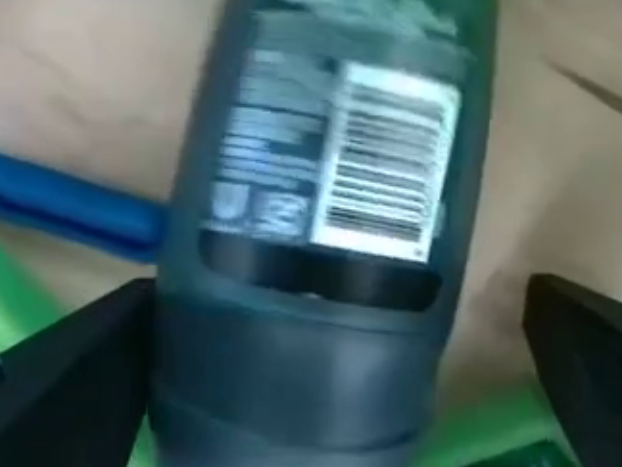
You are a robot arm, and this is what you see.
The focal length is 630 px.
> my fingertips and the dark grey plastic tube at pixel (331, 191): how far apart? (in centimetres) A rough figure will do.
roughly 4cm
